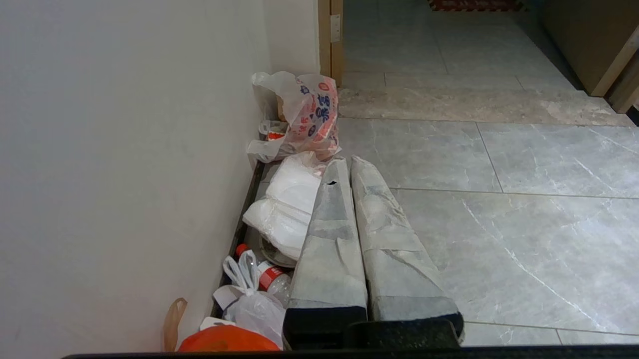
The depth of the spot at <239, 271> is 0.76 metres.
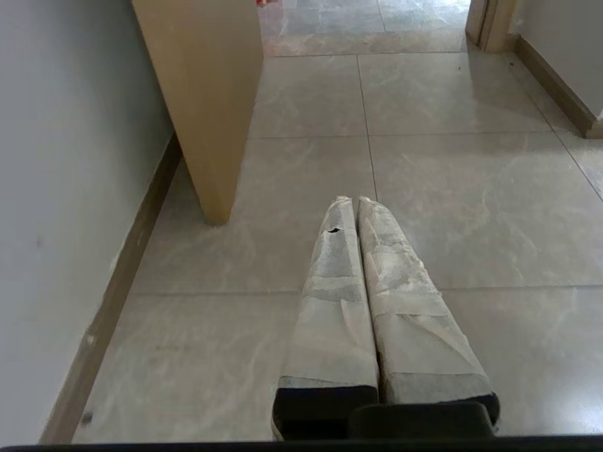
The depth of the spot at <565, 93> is 1.36 metres.
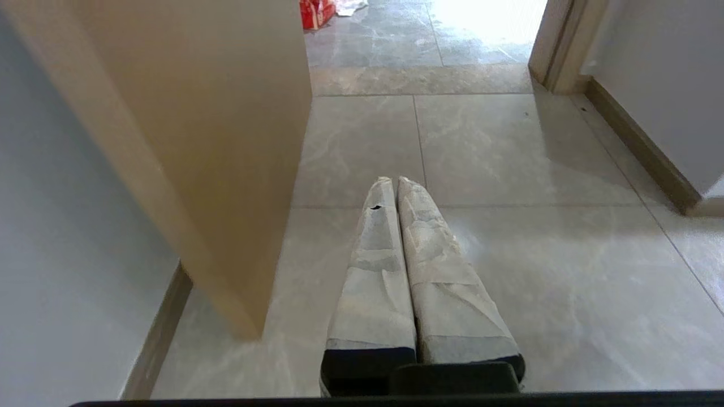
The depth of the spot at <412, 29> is 1.90 metres.
